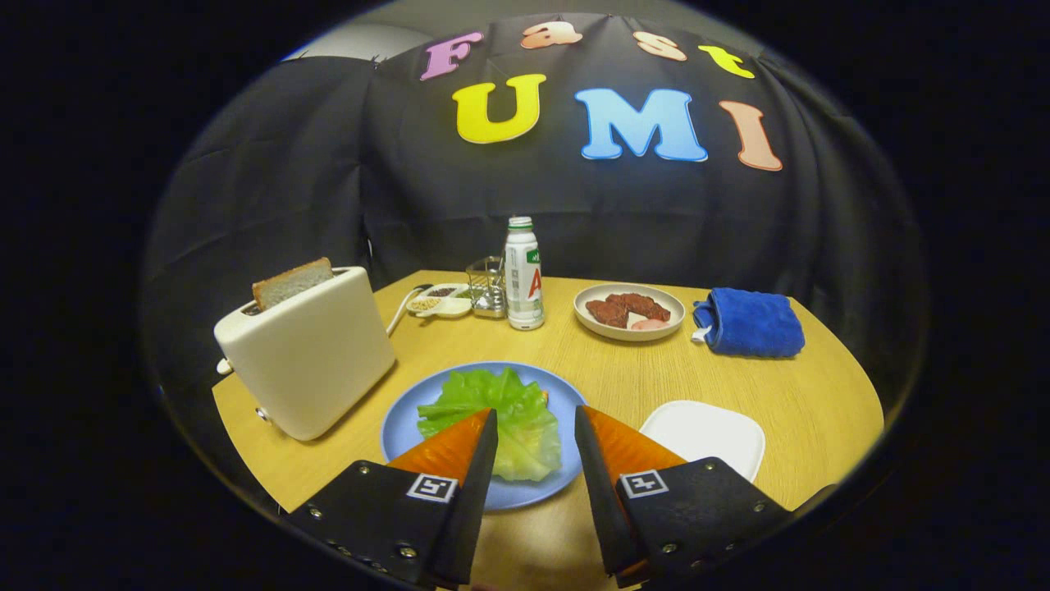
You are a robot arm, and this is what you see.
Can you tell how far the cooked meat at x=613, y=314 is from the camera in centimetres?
The depth is 45.9 cm.
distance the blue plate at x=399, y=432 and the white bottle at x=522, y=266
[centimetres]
Around 31.8 cm.
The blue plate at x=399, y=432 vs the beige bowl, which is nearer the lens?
The blue plate, by the look of it.
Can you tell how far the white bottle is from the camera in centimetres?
41.9 cm.
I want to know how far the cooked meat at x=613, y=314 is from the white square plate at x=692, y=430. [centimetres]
Around 27.8 cm.
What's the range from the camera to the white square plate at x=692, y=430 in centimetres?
I'd estimate 21.6 cm.
